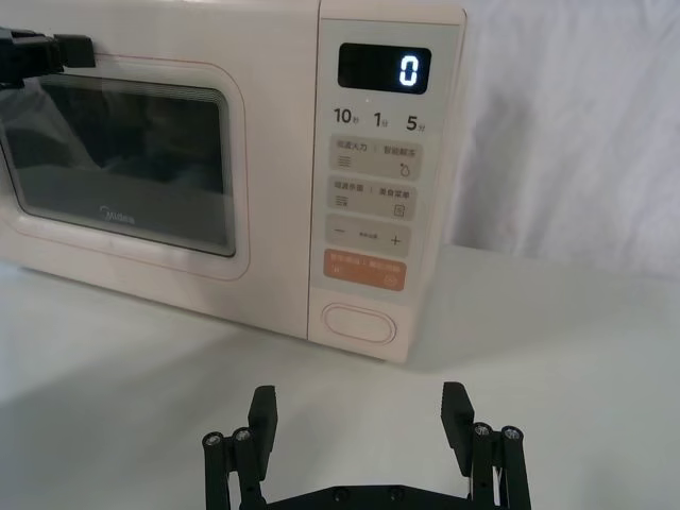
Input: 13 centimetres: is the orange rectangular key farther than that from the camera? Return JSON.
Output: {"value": true}
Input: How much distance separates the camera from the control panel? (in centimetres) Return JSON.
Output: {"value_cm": 31.4}
